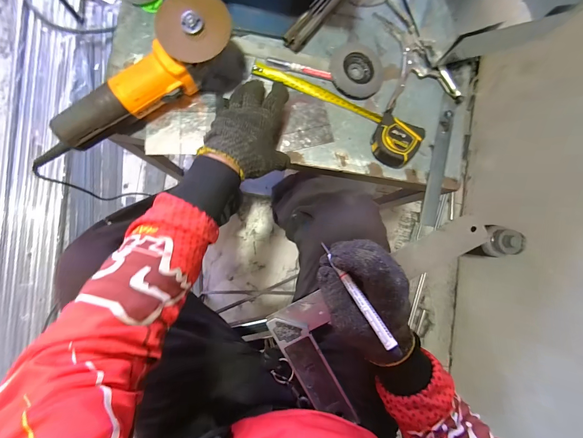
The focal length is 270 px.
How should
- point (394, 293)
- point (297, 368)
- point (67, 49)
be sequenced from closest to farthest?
point (394, 293) < point (297, 368) < point (67, 49)

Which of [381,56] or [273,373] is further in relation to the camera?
[381,56]

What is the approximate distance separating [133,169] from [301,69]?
2.568ft

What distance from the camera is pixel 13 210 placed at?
909mm

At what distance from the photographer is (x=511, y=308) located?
0.758m

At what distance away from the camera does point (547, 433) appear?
625mm

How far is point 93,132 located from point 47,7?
96.8 cm

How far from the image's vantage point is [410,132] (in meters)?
0.423

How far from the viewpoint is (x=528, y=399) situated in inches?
26.66

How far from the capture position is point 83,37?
3.113 ft

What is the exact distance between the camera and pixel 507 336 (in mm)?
762

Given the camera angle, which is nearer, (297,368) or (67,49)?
(297,368)

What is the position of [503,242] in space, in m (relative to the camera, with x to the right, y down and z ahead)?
(0.581, 0.065, 0.736)

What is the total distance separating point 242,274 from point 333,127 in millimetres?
668

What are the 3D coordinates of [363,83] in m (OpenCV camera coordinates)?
(0.122, -0.230, 0.455)

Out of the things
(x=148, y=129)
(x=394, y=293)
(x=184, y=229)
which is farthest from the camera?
(x=148, y=129)

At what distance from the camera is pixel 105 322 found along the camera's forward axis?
0.749 ft

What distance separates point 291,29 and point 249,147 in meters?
0.238

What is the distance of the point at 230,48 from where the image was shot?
444mm

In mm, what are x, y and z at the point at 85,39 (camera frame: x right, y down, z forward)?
(-725, -634, 946)

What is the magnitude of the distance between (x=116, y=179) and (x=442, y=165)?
1016 millimetres

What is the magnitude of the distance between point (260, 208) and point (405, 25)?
0.668 meters

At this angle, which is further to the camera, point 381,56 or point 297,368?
point 381,56
